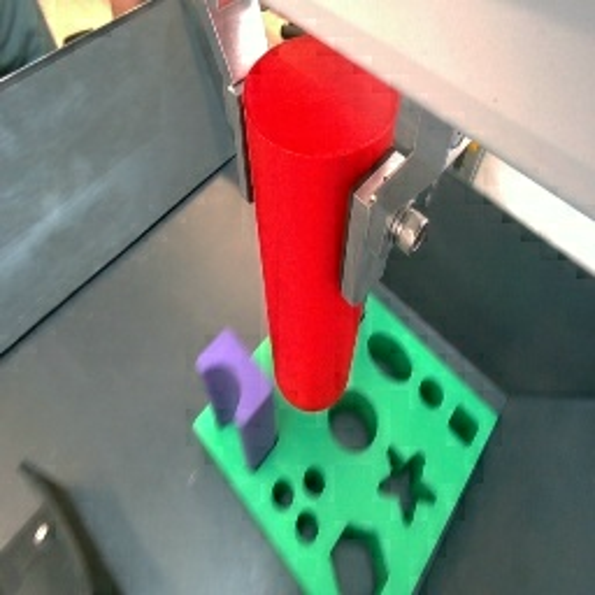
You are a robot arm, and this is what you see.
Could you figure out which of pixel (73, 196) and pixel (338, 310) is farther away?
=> Pixel (73, 196) sits farther back.
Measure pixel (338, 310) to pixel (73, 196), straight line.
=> approx 47.9 centimeters
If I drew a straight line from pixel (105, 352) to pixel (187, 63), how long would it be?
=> My estimate is 36.5 centimeters.
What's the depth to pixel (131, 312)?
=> The camera is 49.2 centimeters from pixel (131, 312).
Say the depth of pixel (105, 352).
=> 46.7 centimeters, roughly.
